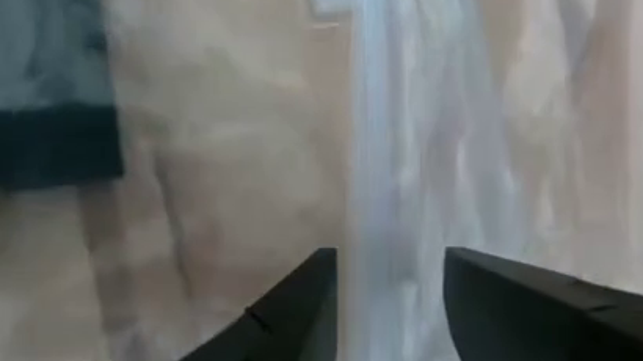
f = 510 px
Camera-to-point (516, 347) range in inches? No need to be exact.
3 inches

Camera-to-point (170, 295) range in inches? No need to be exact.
4 inches

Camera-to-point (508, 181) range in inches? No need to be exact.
5 inches

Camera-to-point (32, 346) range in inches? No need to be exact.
4 inches

